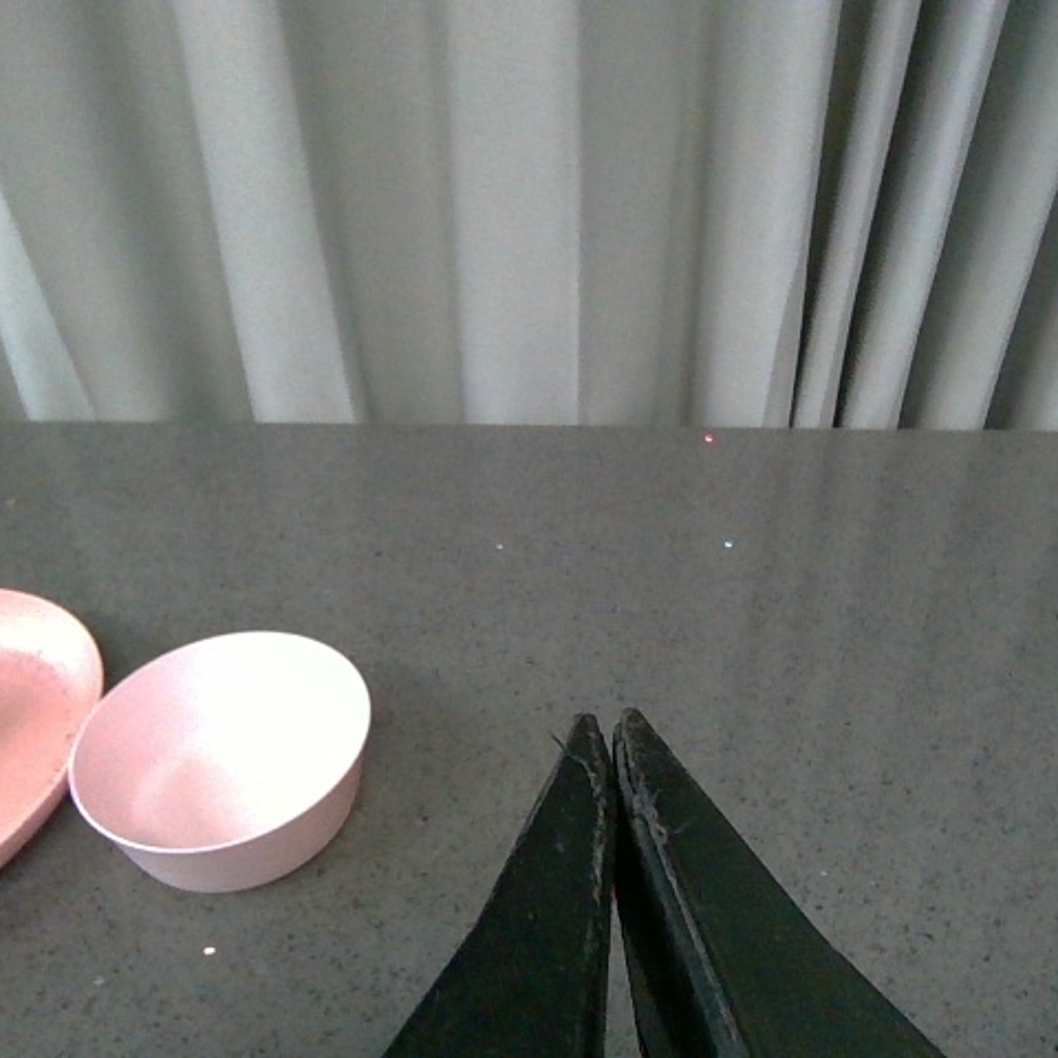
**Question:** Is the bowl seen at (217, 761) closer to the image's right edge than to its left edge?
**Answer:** no

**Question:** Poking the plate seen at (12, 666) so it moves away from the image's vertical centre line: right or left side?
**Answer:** right

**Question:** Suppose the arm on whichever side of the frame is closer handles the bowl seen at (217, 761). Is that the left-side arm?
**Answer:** yes

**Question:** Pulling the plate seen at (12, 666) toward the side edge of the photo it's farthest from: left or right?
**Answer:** right

